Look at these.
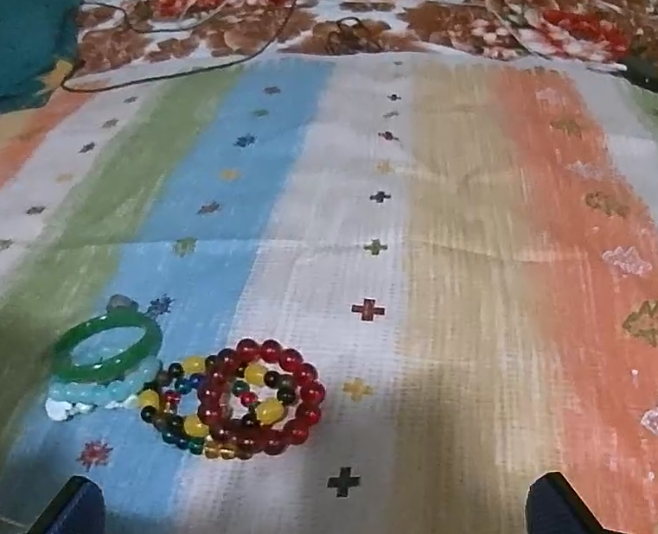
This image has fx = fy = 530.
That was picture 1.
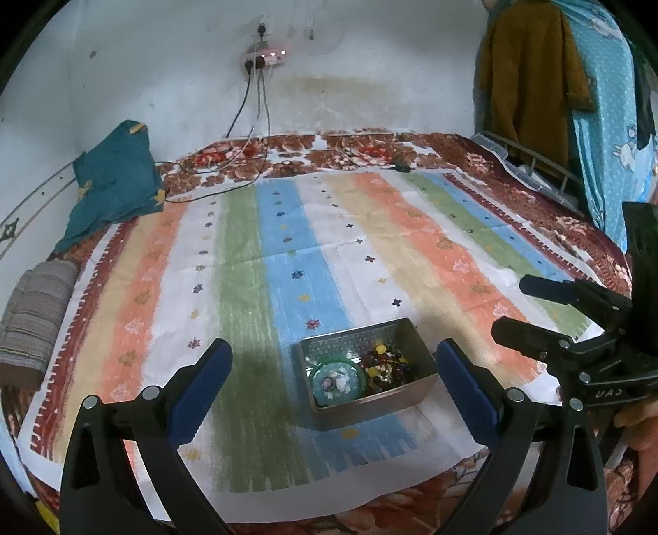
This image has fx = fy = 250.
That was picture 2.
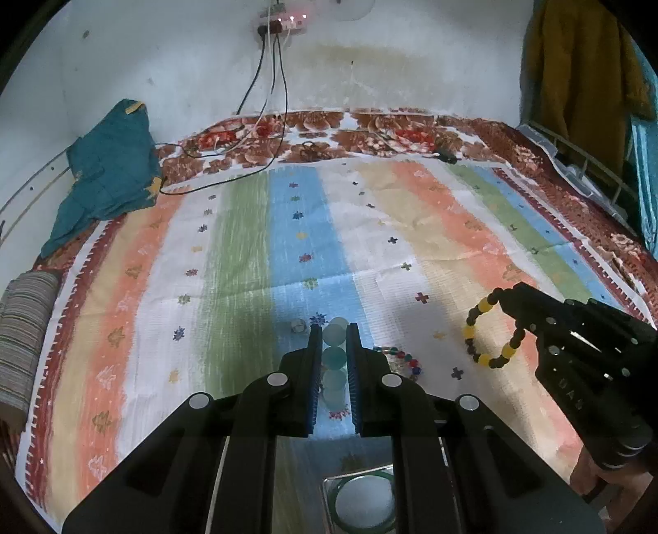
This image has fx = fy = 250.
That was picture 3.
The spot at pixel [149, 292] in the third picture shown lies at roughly 13 inches from the camera.
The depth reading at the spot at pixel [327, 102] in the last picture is 31 inches.
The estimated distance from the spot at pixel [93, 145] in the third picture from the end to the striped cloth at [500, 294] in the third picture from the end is 18 inches.
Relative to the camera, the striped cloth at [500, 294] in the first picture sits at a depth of 13 inches.
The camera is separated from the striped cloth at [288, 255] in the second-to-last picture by 19 inches.
